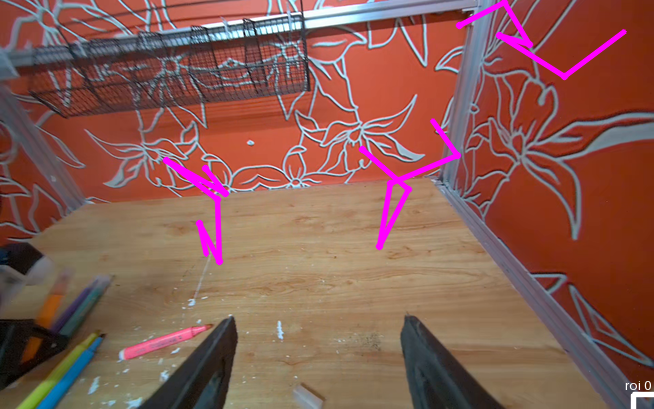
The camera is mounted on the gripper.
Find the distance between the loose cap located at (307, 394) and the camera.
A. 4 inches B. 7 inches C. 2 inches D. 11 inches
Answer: D.
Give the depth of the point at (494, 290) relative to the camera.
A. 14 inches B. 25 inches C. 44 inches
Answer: A.
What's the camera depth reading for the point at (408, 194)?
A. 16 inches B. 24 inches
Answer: B.
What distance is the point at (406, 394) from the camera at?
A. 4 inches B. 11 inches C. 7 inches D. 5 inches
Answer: B.
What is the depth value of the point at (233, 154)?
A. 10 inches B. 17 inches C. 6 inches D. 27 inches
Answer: D.
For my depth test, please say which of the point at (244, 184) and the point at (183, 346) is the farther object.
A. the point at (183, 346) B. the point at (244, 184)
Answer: B.
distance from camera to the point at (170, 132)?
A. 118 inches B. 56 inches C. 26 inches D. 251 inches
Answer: C.
